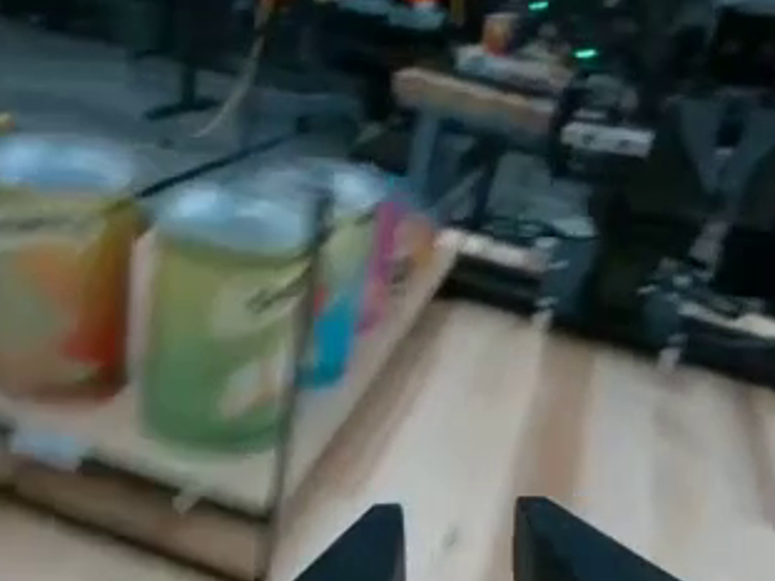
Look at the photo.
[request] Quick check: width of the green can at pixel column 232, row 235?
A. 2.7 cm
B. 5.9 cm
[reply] B
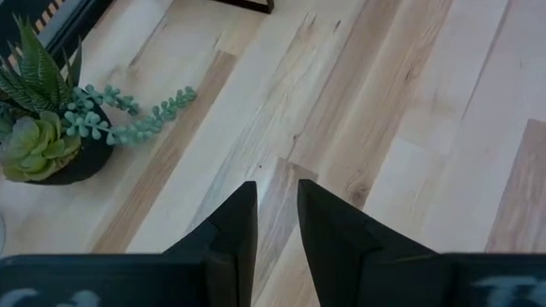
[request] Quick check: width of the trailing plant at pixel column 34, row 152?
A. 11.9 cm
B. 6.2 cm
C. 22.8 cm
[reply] B
